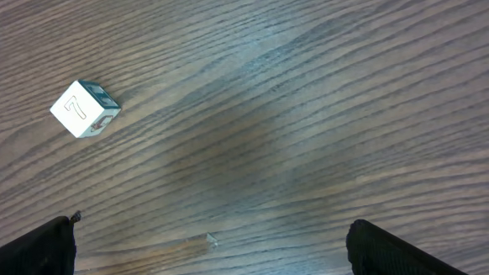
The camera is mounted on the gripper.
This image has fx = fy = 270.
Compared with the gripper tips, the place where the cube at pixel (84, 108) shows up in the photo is higher.
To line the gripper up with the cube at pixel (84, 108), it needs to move 9 cm to the left.
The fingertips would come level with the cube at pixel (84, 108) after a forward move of 11 cm.
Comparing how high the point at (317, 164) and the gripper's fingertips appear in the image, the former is higher.
